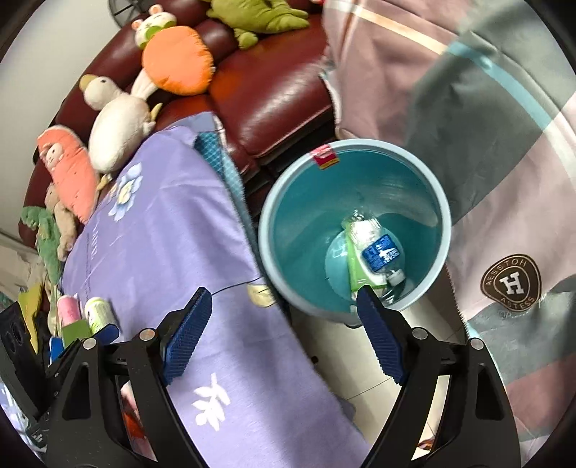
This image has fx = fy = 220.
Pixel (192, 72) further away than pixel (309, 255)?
yes

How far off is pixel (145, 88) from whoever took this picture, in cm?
58.4

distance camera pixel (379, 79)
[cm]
22.1

